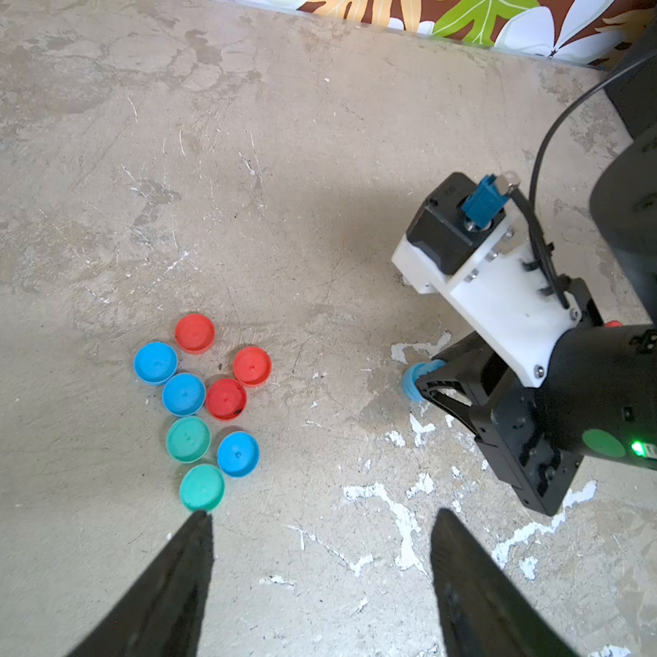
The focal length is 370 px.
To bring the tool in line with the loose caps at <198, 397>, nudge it left.
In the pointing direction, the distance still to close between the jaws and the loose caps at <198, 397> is 5 inches.
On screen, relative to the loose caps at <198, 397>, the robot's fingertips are lower.
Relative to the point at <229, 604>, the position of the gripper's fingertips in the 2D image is higher.
